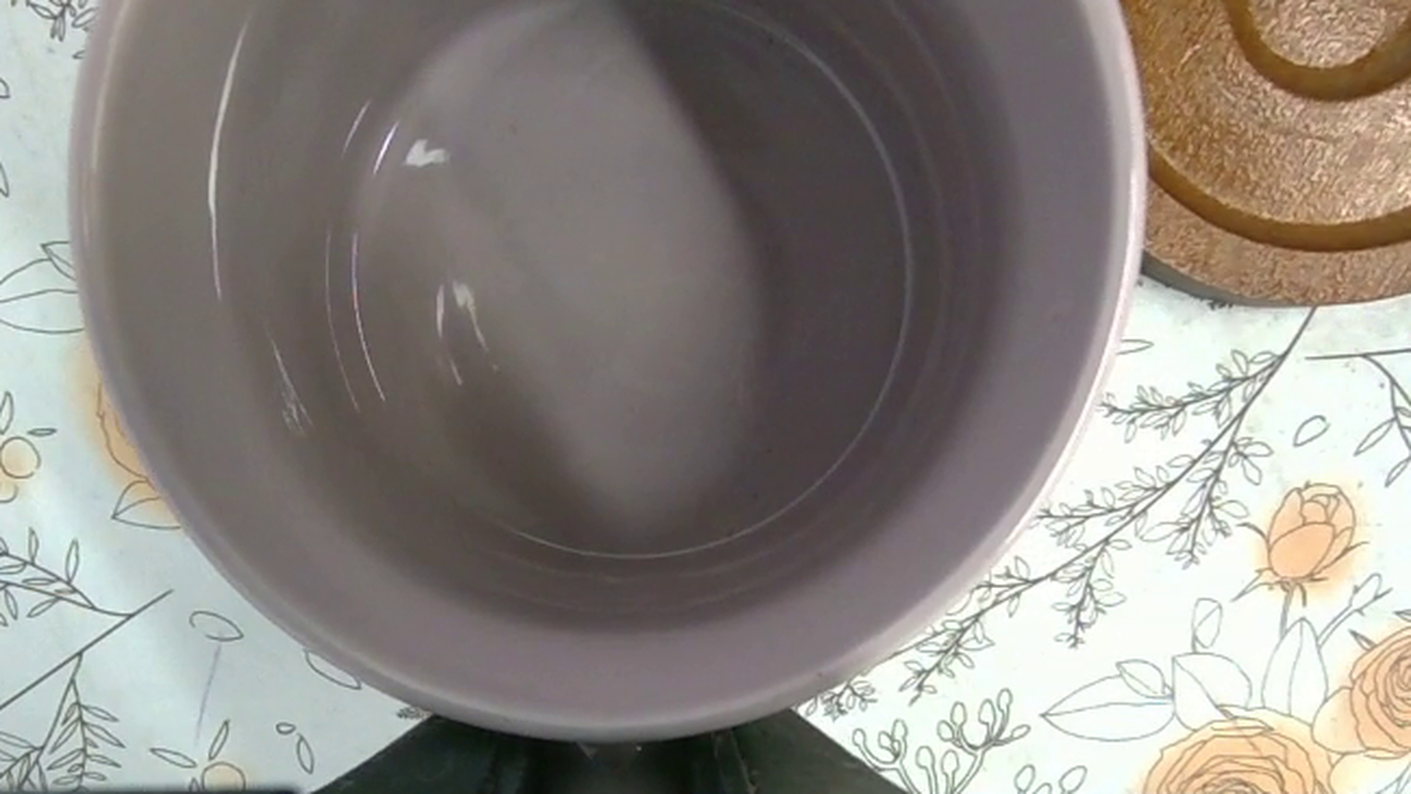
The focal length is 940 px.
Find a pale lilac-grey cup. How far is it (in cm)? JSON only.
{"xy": [605, 290], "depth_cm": 13.2}
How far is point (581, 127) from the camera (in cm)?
12.7
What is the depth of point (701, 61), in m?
0.125
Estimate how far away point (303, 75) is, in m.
0.107
